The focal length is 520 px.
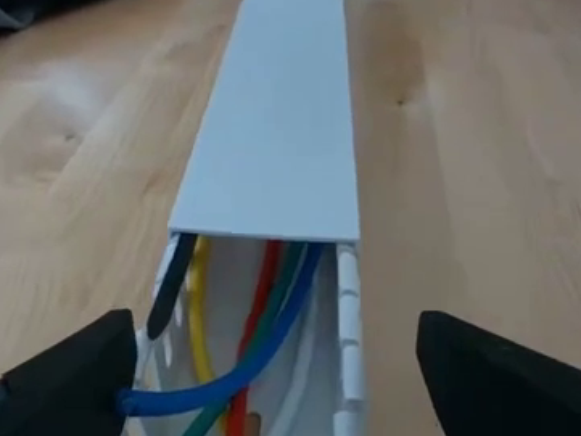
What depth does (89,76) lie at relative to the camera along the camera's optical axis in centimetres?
31.0

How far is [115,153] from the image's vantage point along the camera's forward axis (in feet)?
0.812

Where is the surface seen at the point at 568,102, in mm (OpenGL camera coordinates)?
(147, 61, -297)

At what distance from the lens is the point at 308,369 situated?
0.505ft

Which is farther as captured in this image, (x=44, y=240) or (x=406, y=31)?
(x=406, y=31)

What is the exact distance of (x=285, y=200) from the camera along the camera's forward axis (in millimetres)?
135

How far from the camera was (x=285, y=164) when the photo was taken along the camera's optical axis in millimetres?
146

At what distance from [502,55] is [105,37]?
0.850 ft

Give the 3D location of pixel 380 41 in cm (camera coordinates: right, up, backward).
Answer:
(5.8, 11.6, -35.6)

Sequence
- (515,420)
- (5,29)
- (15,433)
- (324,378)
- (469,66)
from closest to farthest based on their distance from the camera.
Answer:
1. (15,433)
2. (515,420)
3. (324,378)
4. (469,66)
5. (5,29)

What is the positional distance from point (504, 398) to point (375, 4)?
14.91 inches

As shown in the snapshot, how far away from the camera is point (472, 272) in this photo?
0.645 feet

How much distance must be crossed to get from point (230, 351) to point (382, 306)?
0.183ft

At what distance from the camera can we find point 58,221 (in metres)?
0.209

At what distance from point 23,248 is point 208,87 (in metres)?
0.148

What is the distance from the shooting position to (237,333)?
0.164 m

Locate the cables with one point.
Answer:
[235, 377]

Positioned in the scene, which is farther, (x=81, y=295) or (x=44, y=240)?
(x=44, y=240)
